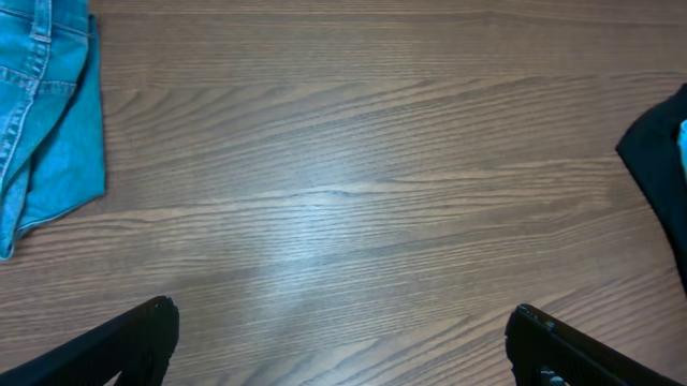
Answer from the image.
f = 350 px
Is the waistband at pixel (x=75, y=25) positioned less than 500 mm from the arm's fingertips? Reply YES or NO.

YES

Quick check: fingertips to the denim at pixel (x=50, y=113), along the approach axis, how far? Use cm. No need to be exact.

That'd be 22 cm.

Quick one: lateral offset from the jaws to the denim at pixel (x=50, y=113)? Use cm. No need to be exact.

Roughly 25 cm to the left for the denim at pixel (x=50, y=113).

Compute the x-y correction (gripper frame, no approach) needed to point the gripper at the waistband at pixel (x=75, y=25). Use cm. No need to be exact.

The sideways and vertical offset from the gripper's axis to the waistband at pixel (x=75, y=25) is 24 cm to the left and 7 cm up.

